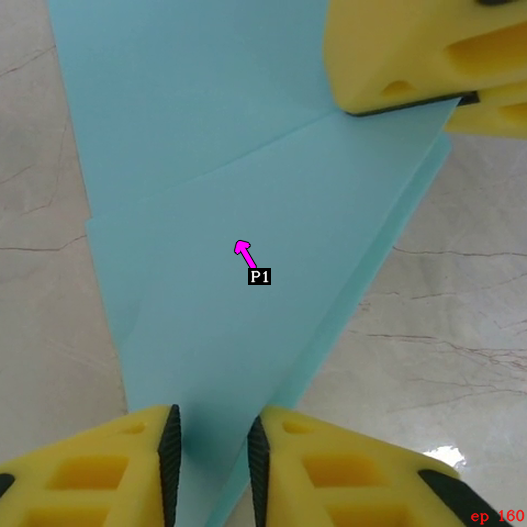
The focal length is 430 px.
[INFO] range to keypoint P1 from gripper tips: 1.7 in
